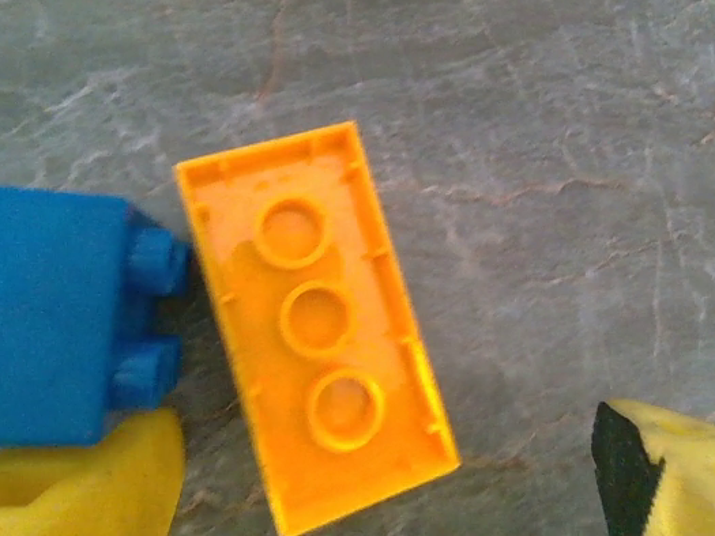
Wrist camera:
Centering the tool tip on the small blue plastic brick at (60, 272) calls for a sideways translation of 4.1cm to the left.
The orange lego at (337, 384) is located 1.2cm from the end effector's fingertips.
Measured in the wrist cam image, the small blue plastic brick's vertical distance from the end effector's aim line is 3.9cm up.
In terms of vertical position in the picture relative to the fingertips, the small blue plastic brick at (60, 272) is further up.
